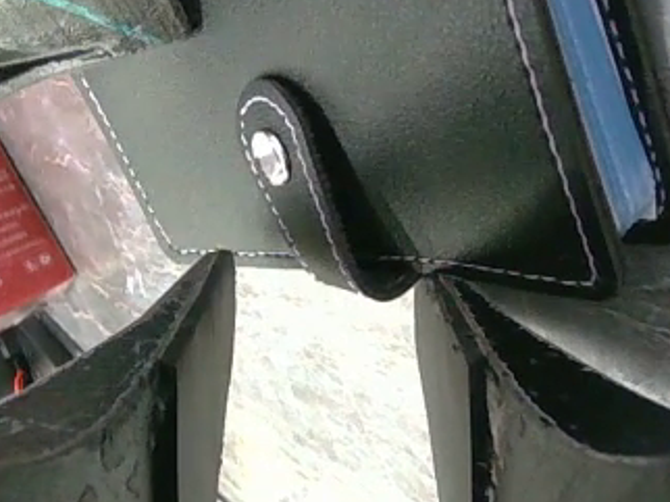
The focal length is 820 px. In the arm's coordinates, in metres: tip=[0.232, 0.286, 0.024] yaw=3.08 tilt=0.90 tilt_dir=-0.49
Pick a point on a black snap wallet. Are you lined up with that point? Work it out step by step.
Black snap wallet: at (410, 90)
Going straight down, the gripper lands at: (323, 272)
Offset right in the picture: about 0.021 m
Offset up in the picture: about 0.045 m
Picture right, in the arm's axes = (cos(yaw), sin(yaw)) = (cos(3.08), sin(3.08)) = (-0.998, 0.062)
Picture up, in the arm's axes = (-sin(yaw), cos(yaw)) = (-0.062, -0.998)
Move = offset right * picture right + offset up * picture up = 0.021 * (-0.998, 0.062) + 0.045 * (-0.062, -0.998) = (-0.024, -0.044) m
Target = tip + move = (0.232, 0.286) + (-0.024, -0.044) = (0.208, 0.242) m
Length of the move = sqrt((-0.024)^2 + (-0.044)^2) = 0.050 m
Lined up (within 0.02 m)? 0.050 >= 0.02, so no
